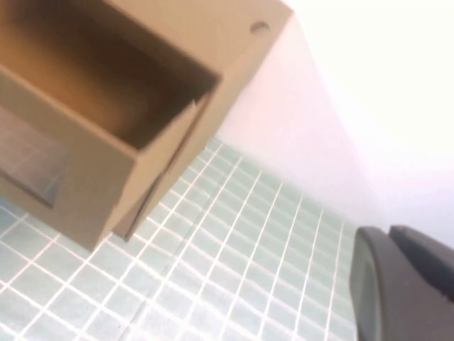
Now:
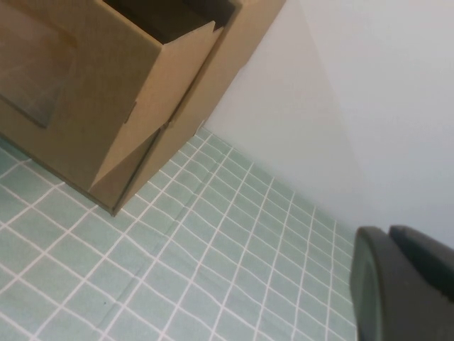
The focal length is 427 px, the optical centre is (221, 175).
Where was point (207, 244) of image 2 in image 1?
[214, 259]
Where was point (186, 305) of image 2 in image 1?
[192, 321]
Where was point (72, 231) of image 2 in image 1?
[90, 261]
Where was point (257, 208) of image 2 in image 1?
[263, 217]
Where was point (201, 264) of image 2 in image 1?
[208, 280]
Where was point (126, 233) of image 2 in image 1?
[138, 257]
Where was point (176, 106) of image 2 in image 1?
[173, 153]
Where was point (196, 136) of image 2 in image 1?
[206, 149]
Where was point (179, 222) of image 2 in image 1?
[187, 240]
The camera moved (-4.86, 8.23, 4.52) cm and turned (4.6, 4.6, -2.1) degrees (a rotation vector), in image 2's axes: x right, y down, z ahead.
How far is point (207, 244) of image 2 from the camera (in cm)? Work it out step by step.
Same point in image 1: (214, 259)
Lens distortion: small
Without the rotation = (214, 259) rotated by (-4.6, -4.6, 2.1) degrees = (175, 295)
Shift in y = 295 - 244 = 51 px
Pixels from centre = 295 - 175 = 120 px
Depth = (focal length * move down - pixels from centre * move ahead) / shift = (427 * 8.23 - 120 * 4.52) / 51 = (3514.21 - 542.4) / 51 = 2971.81 / 51 = 58.3 cm
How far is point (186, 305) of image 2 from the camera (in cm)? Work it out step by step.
Same point in image 1: (192, 321)
Lens distortion: small
Without the rotation = (192, 321) rotated by (-4.6, -4.6, 2.1) degrees = (150, 360)
Shift in y = 360 - 305 = 55 px
Pixels from centre = 360 - 175 = 185 px
Depth = (focal length * move down - pixels from centre * move ahead) / shift = (427 * 8.23 - 185 * 4.52) / 55 = (3514.21 - 836.2) / 55 = 2678.01 / 55 = 48.7 cm
